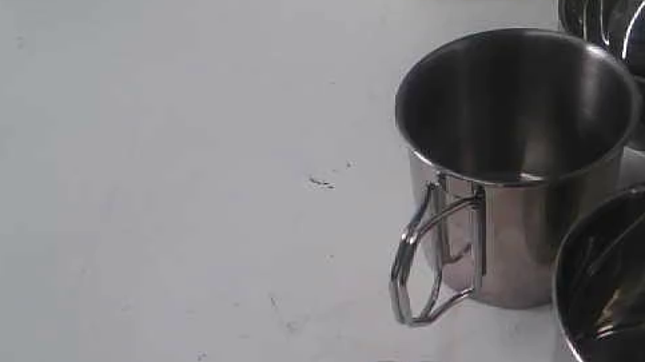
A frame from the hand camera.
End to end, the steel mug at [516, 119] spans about 10.5 centimeters.
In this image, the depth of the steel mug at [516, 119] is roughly 28.1 centimeters.
